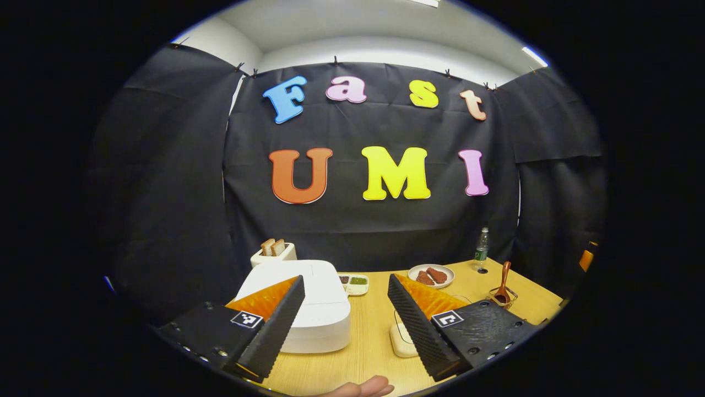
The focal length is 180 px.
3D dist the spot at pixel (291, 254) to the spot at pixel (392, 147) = 72.8 cm
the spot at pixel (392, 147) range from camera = 83.1 cm
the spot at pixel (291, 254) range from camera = 63.7 cm
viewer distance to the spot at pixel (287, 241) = 80.3 cm
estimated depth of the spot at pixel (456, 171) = 80.1 cm
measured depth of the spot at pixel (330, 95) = 78.7 cm
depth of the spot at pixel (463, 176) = 79.4 cm
